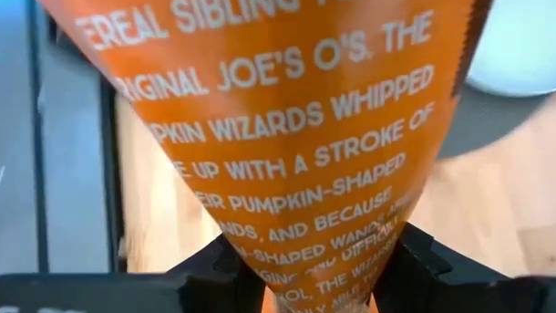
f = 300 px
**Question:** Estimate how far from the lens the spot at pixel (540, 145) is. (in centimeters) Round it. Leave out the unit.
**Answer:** 37

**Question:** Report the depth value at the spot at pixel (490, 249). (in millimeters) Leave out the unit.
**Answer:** 363

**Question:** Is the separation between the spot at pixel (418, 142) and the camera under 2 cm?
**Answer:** No

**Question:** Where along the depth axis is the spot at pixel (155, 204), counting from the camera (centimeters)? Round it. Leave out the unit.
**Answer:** 49

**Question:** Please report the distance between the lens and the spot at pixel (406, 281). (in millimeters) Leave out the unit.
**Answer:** 68

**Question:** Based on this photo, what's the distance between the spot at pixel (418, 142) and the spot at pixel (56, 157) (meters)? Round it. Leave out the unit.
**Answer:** 0.68

